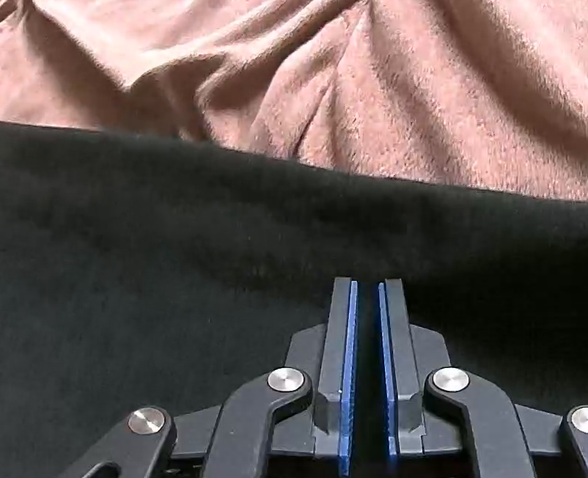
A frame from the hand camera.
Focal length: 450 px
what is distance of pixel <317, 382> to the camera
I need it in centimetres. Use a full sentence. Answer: The distance from the camera to pixel <317, 382> is 8.6 cm.
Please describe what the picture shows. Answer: The picture shows a dark grey robotic gripper with blue-lined jaws above a smooth black surface, with rumpled pink fabric lying beyond it.
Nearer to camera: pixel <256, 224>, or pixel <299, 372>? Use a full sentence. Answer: Weighing pixel <256, 224> against pixel <299, 372> for camera distance, the nearer is pixel <299, 372>.
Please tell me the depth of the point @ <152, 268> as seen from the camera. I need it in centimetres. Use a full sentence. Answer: The camera is separated from the point @ <152, 268> by 16.2 cm.
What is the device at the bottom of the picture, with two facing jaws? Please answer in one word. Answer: Gripper
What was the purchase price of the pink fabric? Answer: The price of the pink fabric cannot be determined from the photo.
